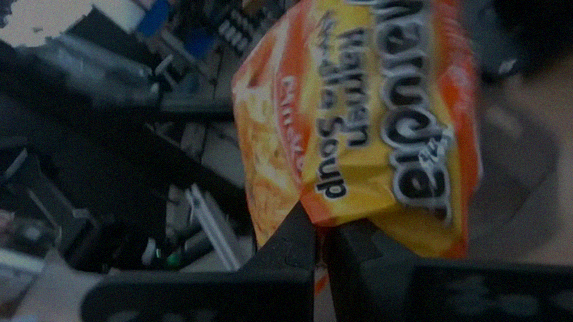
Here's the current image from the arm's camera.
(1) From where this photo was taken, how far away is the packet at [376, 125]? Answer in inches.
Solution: 3.4in
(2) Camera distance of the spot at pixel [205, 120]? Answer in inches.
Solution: 10.5in
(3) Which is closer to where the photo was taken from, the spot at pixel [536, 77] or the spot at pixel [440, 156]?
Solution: the spot at pixel [440, 156]
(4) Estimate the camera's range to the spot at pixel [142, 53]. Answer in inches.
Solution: 124.2in
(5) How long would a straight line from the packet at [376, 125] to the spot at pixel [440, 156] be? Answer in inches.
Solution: 0.8in
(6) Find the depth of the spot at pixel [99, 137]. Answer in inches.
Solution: 10.8in
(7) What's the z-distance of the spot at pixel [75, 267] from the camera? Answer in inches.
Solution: 16.2in
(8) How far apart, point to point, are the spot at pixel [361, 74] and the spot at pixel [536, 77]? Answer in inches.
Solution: 9.3in
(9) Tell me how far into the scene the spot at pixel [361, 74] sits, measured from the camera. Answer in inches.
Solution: 3.6in
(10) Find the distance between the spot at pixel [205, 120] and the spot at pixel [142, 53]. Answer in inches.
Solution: 135.7in
